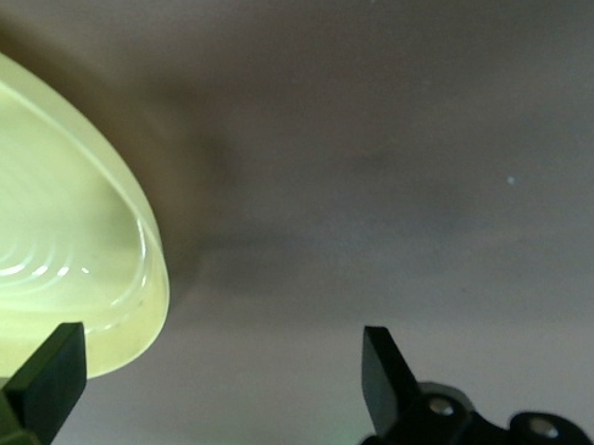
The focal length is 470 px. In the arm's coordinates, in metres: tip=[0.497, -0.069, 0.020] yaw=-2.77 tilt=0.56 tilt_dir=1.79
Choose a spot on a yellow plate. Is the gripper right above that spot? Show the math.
Yellow plate: pixel (10, 223)
Spot straight below the gripper: (237, 273)
Gap right in the picture ≈ -0.083 m
Gap up in the picture ≈ 0.025 m
Picture right, in the arm's axes = (cos(yaw), sin(yaw)) = (cos(-2.77), sin(-2.77)) = (-0.932, -0.363)
Picture up, in the arm's axes = (-sin(yaw), cos(yaw)) = (0.363, -0.932)
Move = gap right × picture right + gap up × picture up = -0.083 × (-0.932, -0.363) + 0.025 × (0.363, -0.932) = (0.086, 0.007) m
Goal = tip + move = (0.497, -0.069) + (0.086, 0.007) = (0.583, -0.062) m
Distance to move = √(0.086² + 0.007²) = 0.086 m
Lined up (within 0.02 m)? 0.086 ≥ 0.02, so no
